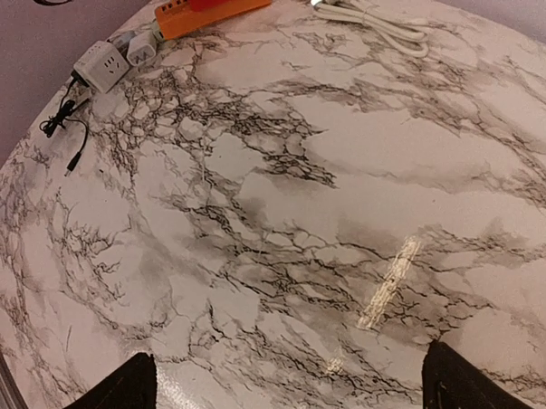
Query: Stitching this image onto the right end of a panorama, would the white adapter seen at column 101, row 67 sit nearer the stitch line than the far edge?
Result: yes
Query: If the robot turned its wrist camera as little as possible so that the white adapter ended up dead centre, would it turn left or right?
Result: left
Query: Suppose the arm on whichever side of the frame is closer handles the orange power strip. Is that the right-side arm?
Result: no
